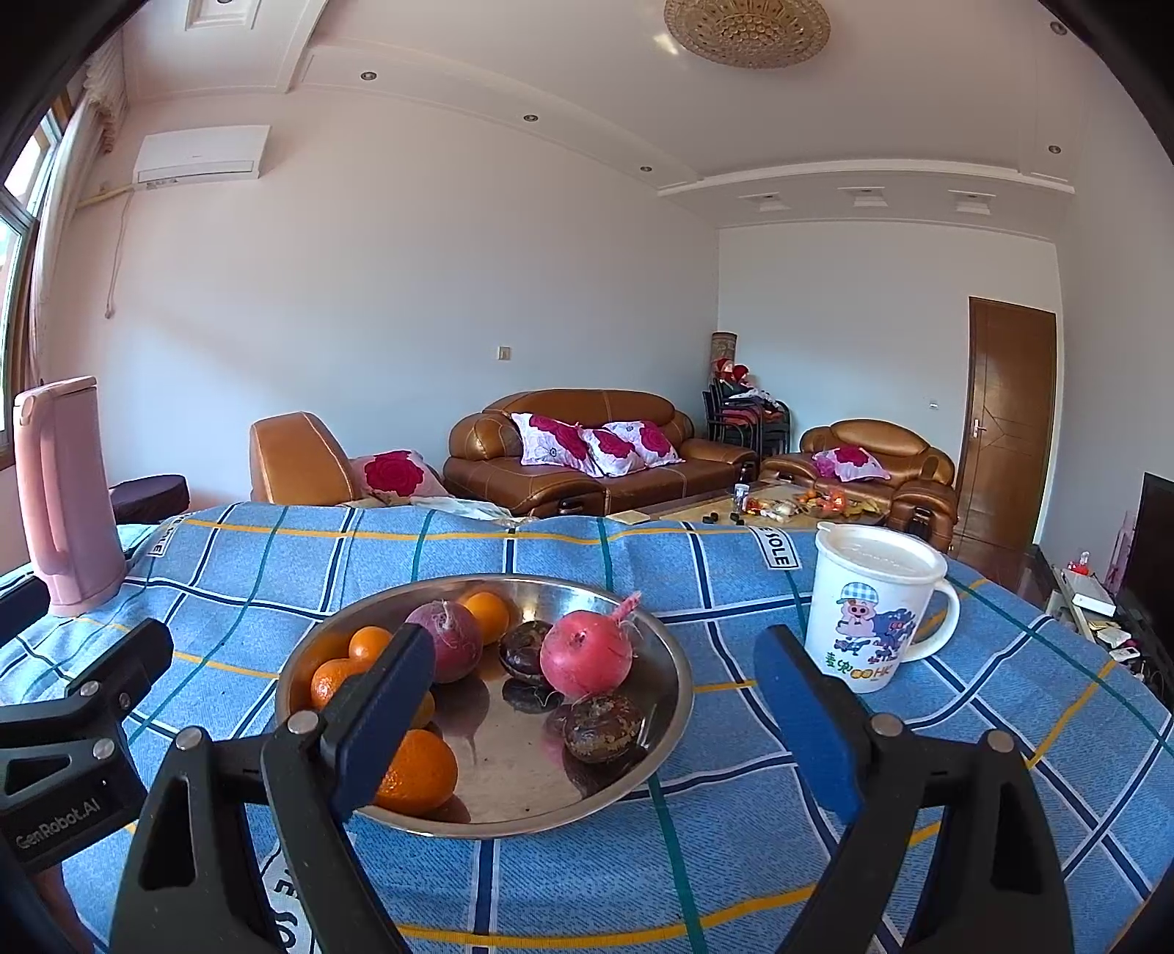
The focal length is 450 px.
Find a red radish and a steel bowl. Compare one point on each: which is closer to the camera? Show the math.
Red radish: at (585, 657), depth ≈ 22.6 cm
Steel bowl: at (519, 783), depth ≈ 19.0 cm
Compare the depths: 19.0 < 22.6
Closer: steel bowl
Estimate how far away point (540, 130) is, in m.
2.429
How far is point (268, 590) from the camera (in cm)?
31.7
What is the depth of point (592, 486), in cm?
230.8
